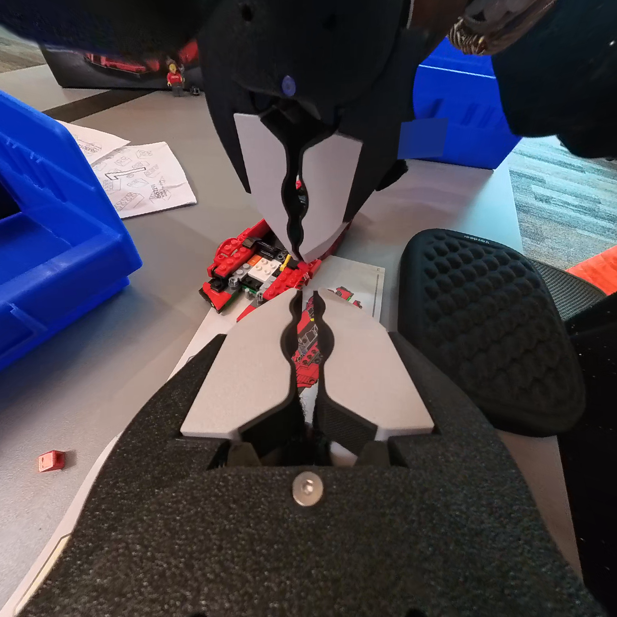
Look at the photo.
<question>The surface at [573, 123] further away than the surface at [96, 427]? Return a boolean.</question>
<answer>true</answer>
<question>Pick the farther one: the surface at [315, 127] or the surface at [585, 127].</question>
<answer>the surface at [585, 127]</answer>
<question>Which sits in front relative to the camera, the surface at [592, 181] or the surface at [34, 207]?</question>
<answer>the surface at [34, 207]</answer>
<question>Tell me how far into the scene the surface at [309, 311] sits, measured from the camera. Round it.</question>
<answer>20 cm</answer>
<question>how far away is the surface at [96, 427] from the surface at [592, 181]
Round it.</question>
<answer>331 cm</answer>
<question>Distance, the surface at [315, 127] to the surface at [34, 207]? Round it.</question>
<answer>22 cm</answer>
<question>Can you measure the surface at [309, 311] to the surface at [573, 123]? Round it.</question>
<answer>21 cm</answer>
